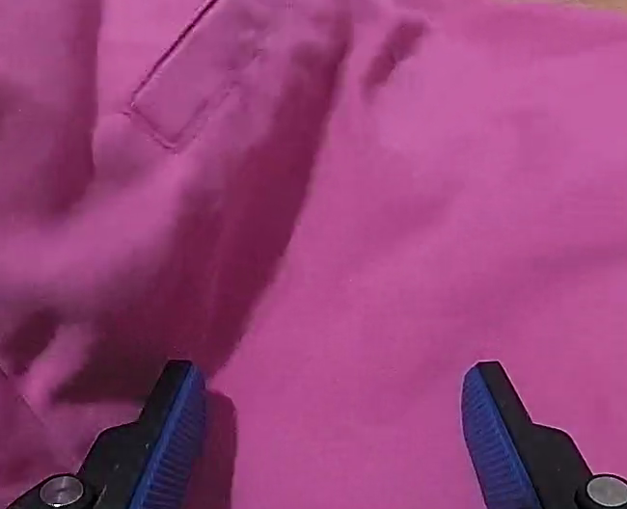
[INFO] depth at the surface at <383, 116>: 16.2 centimeters
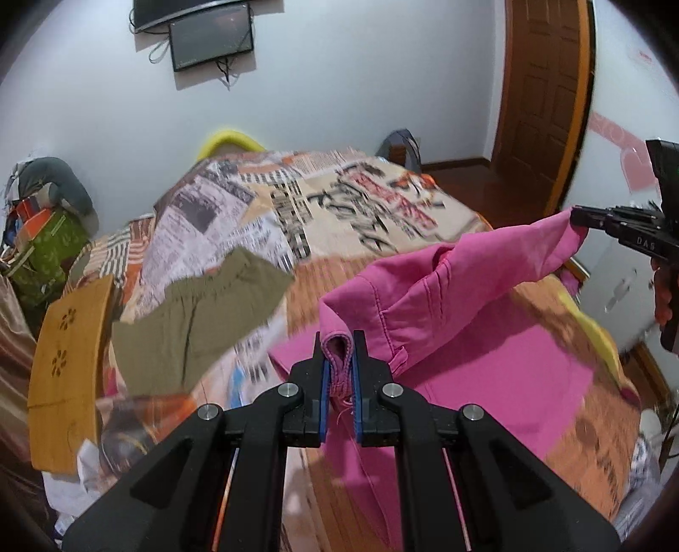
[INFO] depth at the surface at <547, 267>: 19.1 centimeters
